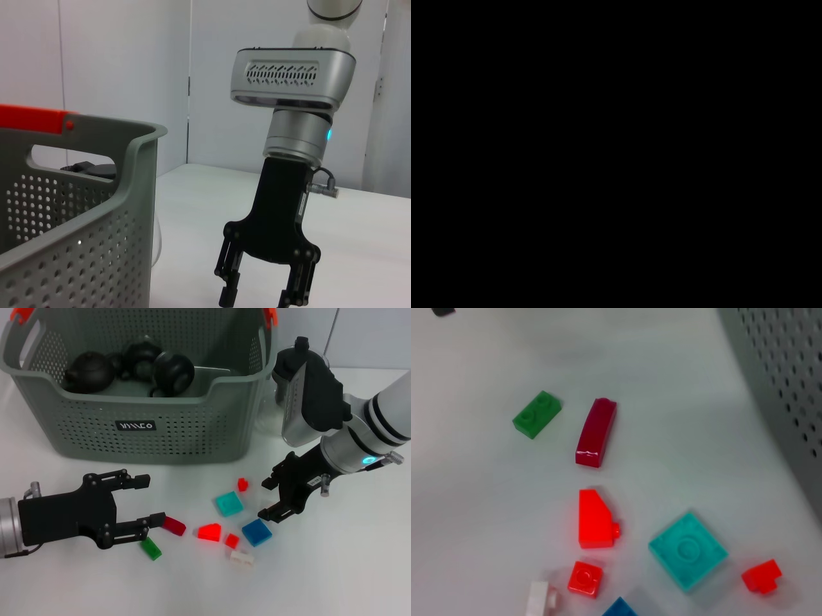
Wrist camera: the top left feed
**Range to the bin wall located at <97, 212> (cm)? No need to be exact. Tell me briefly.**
From the viewpoint of this photo, the bin wall located at <97, 212> is 24 centimeters away.

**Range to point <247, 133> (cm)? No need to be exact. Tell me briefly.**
From the viewpoint of this photo, point <247, 133> is 87 centimeters away.

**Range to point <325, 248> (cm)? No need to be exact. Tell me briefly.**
From the viewpoint of this photo, point <325, 248> is 53 centimeters away.

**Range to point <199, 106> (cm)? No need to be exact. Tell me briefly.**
From the viewpoint of this photo, point <199, 106> is 90 centimeters away.

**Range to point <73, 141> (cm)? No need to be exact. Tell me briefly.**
From the viewpoint of this photo, point <73, 141> is 39 centimeters away.

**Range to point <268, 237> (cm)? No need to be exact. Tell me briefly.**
From the viewpoint of this photo, point <268, 237> is 32 centimeters away.

